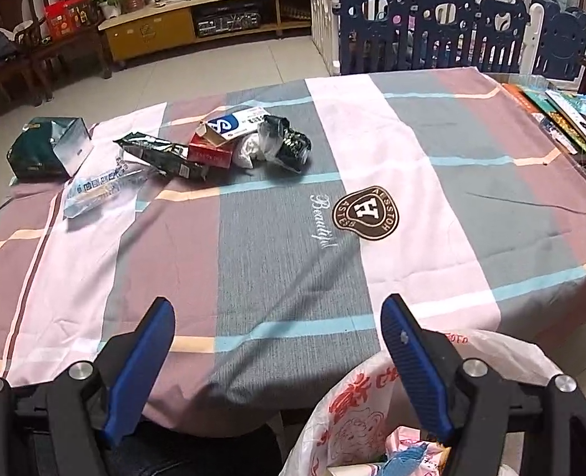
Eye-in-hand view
Guess how far the dark green tissue pack at pixel (50, 147) is from the lens. Use inches. Round it.
17
what is distance of the red carton at pixel (211, 153) to the camera
Use inches. Round it.
16
What distance separates the crumpled black wrapper at pixel (291, 144) from the camera? Use inches. Round it.
16
Compute the depth of the lined trash bin at pixel (341, 408) in camera coordinates. Use inches. Round it.
10
Which is more close to camera, pixel (402, 344) or the green foil bag at pixel (166, 155)?
pixel (402, 344)
What's the distance from my viewpoint to the small white-blue box at pixel (236, 125)? Use inches. Round it.
17
camera to the playpen fence at pixel (452, 25) distance pls
Use inches. Round it.
52
